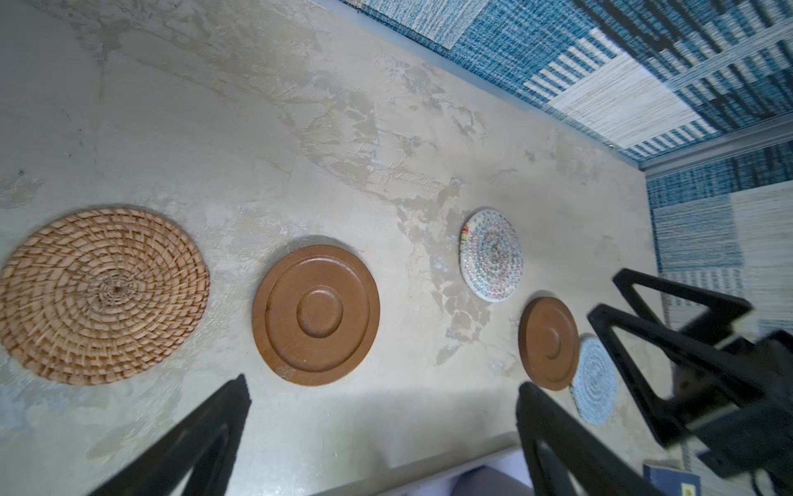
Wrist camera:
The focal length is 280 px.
**Question:** I'm curious how wide the brown wooden coaster at (318, 298) is.
**Answer:** ~107 millimetres

**Question:** What's the 3D distance the brown wooden coaster at (318, 298) to the rattan coaster at (105, 280)?
**Answer:** ~142 millimetres

